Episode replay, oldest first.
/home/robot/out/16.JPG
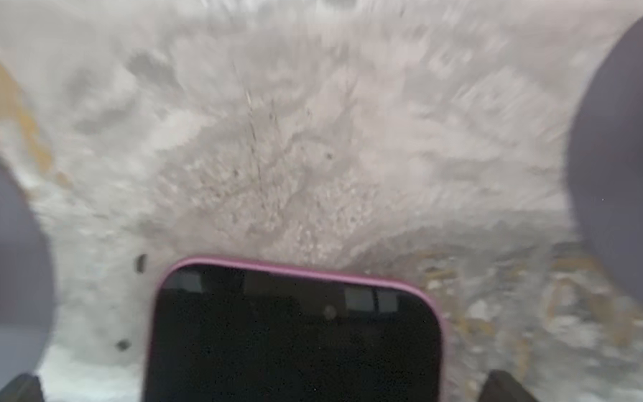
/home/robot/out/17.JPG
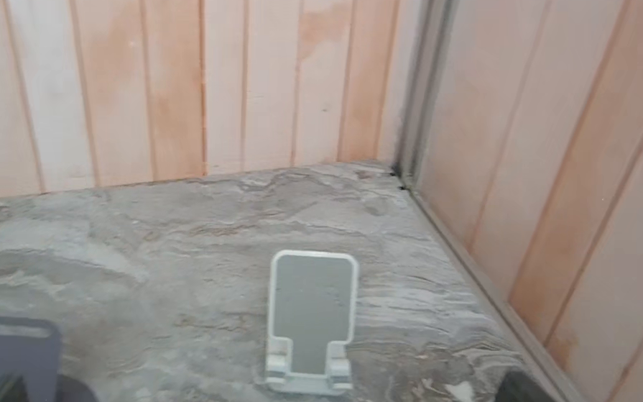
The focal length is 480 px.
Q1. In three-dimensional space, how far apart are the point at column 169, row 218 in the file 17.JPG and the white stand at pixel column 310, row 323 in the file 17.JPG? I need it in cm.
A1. 22.8 cm

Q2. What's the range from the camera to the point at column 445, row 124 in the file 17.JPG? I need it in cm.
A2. 63.3 cm

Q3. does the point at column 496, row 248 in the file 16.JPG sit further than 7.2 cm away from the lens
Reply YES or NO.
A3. YES

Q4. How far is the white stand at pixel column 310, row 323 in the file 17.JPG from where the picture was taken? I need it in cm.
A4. 39.4 cm

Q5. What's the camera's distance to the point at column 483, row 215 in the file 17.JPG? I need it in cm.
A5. 60.2 cm

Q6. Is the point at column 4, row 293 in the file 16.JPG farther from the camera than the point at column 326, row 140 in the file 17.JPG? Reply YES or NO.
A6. NO

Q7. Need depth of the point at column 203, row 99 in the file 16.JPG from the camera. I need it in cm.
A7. 12.7 cm

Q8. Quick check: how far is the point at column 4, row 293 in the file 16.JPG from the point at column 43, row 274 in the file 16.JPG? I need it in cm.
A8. 1.1 cm

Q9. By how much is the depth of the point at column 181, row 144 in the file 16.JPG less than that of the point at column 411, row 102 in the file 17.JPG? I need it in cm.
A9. 52.2 cm

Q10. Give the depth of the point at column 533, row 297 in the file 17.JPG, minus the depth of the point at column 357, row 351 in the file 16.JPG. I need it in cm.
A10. 42.3 cm

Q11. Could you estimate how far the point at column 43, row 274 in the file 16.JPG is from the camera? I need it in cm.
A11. 12.5 cm

